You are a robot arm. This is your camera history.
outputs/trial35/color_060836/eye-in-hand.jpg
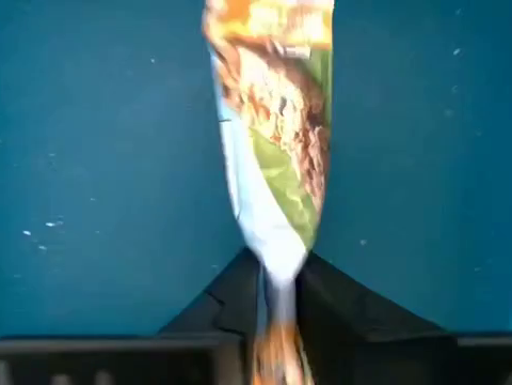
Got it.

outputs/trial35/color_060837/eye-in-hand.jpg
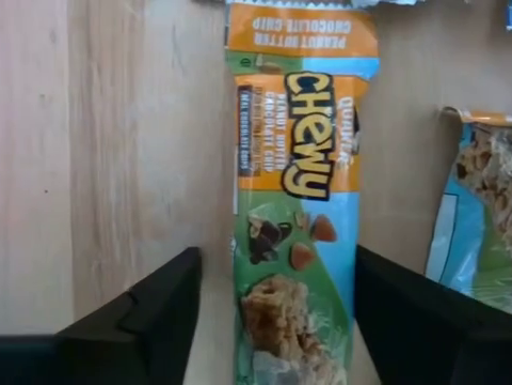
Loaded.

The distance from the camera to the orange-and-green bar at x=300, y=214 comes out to 0.077 m.
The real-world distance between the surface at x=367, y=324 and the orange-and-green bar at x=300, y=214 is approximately 0.038 m.
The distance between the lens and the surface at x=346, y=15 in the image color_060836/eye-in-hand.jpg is 0.128 m.
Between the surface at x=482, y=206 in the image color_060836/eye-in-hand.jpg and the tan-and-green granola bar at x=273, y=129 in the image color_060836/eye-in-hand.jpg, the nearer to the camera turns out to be the tan-and-green granola bar at x=273, y=129 in the image color_060836/eye-in-hand.jpg.
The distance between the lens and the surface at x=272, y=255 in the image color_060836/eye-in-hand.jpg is 0.085 m.
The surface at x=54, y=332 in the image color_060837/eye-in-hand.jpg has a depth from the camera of 0.095 m.
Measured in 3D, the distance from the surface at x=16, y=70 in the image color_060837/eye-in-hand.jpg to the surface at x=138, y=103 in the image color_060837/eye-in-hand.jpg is 0.031 m.
